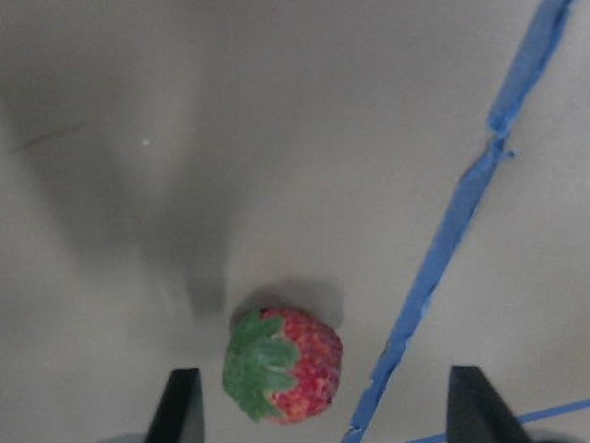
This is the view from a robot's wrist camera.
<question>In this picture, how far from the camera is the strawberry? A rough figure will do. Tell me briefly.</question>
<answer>Roughly 16 centimeters from the viewpoint.</answer>
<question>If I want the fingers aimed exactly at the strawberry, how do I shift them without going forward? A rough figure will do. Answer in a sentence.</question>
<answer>Jog 1 centimeter left and 1 centimeter up.</answer>
